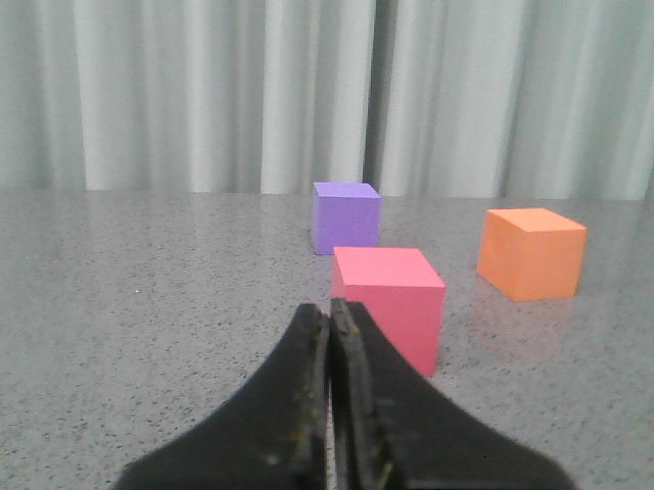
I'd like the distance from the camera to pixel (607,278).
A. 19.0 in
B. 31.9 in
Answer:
A
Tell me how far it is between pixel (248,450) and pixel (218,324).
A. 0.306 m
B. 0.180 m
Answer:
A
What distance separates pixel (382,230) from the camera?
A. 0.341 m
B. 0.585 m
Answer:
B
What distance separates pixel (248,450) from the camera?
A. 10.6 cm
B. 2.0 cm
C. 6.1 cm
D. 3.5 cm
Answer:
C
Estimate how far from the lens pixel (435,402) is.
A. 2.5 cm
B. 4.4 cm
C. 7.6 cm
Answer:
C
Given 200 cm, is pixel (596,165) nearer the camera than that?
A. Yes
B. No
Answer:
A
